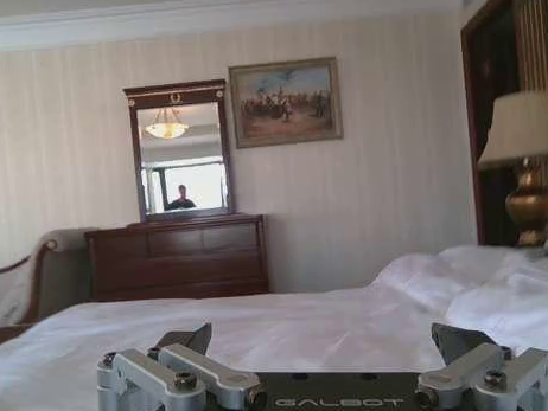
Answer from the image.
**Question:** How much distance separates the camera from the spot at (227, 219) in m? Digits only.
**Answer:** 3.0

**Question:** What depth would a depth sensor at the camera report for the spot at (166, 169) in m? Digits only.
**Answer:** 3.5

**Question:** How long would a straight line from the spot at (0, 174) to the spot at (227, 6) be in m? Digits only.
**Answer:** 2.1

